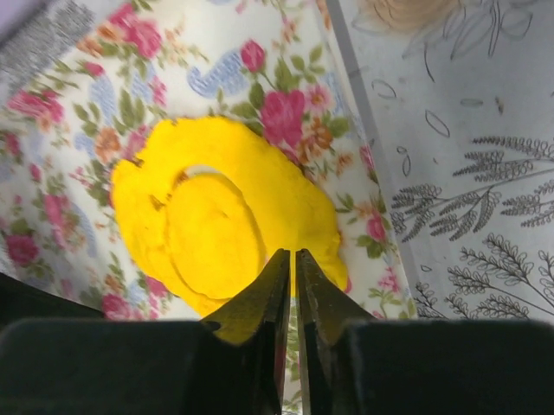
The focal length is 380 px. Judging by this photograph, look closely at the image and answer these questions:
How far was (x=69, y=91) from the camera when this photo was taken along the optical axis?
0.792 ft

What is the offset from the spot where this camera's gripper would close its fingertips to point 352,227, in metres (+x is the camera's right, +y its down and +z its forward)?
(0.027, -0.011, 0.015)

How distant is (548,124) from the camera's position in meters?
0.12

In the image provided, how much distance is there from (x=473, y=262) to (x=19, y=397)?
0.15 metres

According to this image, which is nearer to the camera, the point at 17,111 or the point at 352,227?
the point at 352,227

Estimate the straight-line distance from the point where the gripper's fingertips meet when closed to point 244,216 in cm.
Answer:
3.8

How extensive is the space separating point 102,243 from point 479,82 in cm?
23.6

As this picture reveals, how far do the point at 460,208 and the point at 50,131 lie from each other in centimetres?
26.0

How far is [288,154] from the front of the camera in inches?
6.70

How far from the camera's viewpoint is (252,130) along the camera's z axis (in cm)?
17.6

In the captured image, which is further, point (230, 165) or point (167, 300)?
point (167, 300)

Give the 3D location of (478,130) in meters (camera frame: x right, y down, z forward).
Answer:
(0.073, -0.028, 0.133)

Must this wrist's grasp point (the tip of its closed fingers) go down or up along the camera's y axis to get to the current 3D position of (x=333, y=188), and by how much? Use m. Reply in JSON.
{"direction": "up", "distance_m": 0.028}

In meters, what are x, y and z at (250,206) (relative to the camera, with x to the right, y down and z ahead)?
(-0.012, -0.001, 0.174)

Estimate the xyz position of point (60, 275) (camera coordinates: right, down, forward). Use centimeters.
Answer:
(-16.5, 5.2, 29.1)

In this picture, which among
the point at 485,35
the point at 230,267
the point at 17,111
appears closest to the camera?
the point at 485,35

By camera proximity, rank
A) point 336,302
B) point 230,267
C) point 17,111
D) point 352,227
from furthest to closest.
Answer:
point 17,111
point 230,267
point 352,227
point 336,302

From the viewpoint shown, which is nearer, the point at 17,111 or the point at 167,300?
the point at 167,300

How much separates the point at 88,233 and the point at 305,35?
0.20 meters

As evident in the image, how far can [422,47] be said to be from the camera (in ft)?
0.45

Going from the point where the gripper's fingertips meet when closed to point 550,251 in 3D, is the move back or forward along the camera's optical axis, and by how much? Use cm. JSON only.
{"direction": "back", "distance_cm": 2.1}

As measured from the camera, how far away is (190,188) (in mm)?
191

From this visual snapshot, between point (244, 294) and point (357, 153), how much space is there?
0.09m

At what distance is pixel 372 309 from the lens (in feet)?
0.55

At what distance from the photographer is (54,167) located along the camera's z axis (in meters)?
0.27

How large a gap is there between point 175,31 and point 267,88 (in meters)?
0.06

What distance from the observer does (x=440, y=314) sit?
15.3 centimetres
